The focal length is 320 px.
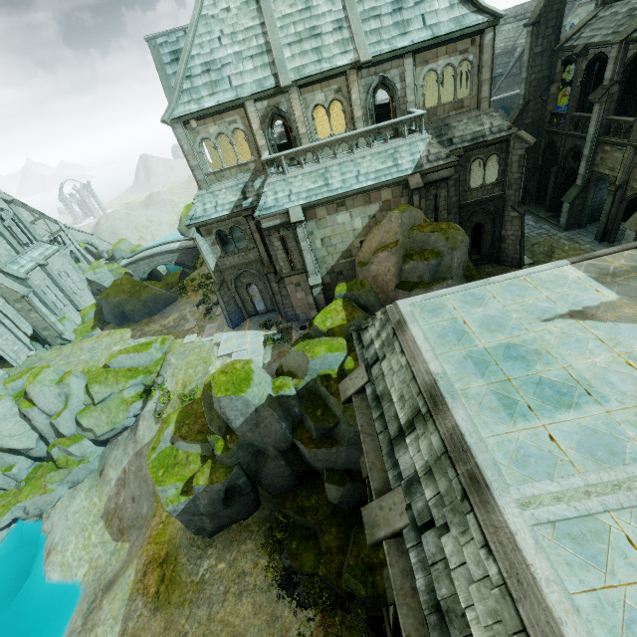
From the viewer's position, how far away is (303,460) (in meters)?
16.1

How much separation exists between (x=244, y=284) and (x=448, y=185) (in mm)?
15243

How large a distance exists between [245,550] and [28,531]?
22540mm

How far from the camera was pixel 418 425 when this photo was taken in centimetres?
639

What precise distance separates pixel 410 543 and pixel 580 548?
8.50 feet

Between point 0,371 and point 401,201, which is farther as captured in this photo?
point 0,371

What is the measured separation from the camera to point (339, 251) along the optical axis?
67.4 feet

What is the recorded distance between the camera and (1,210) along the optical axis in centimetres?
3341

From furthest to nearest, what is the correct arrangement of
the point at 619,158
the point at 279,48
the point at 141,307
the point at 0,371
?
1. the point at 141,307
2. the point at 0,371
3. the point at 619,158
4. the point at 279,48

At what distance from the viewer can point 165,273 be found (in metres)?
53.0

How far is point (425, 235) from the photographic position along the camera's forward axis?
17000 mm

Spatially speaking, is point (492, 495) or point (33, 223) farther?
point (33, 223)

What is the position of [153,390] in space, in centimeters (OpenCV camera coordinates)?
(-1181, 517, 2283)

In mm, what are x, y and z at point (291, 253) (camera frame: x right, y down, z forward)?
(-1752, -4174, 20391)

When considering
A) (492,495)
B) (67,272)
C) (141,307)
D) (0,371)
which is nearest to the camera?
(492,495)

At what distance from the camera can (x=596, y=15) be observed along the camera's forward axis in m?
22.7

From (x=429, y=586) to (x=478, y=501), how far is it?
65.5 inches

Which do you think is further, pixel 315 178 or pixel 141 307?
pixel 141 307

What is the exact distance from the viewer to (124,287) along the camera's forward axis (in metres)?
31.3

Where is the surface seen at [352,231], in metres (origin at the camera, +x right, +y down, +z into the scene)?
(2.14, -5.42, 19.81)

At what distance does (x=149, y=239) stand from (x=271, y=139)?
7102cm

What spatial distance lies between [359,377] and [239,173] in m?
17.0

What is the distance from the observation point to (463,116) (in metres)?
19.3
